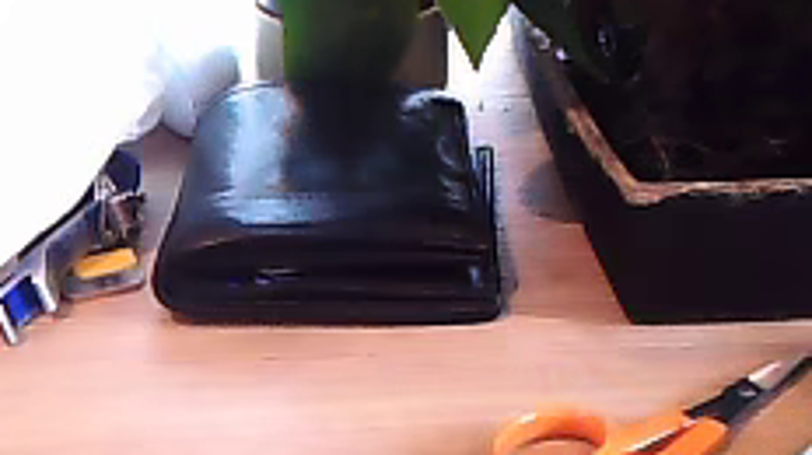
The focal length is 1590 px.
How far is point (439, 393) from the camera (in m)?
0.40
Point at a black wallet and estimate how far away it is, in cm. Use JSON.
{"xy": [330, 201], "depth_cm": 44.0}
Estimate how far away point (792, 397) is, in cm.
38.9
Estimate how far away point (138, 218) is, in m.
0.47
